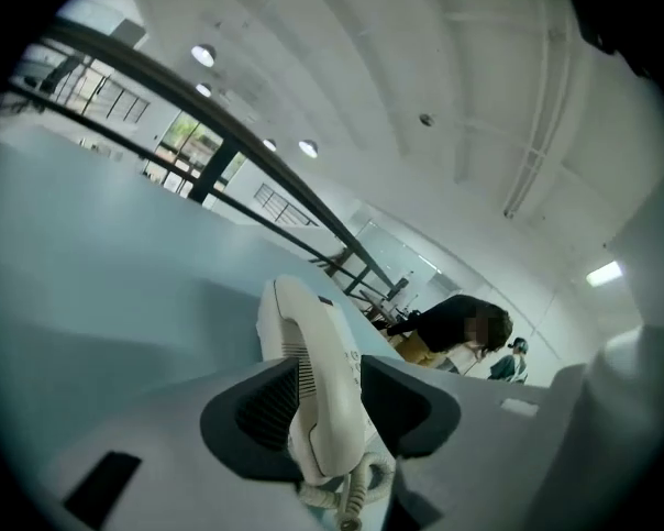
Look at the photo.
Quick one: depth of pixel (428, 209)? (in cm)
306.8 cm

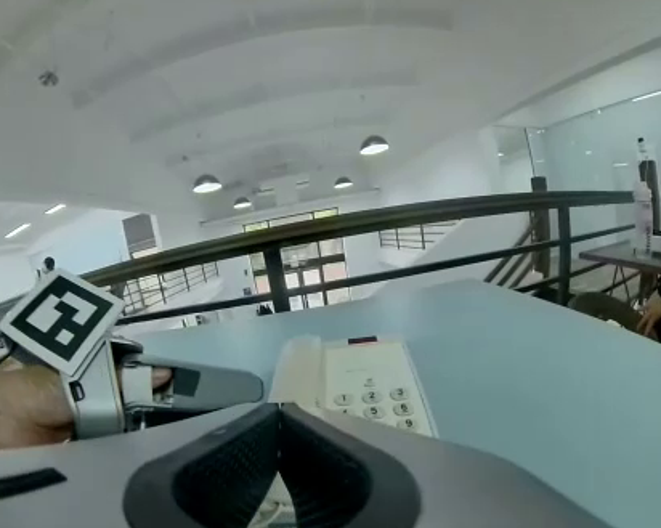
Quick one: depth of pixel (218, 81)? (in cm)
312.0 cm

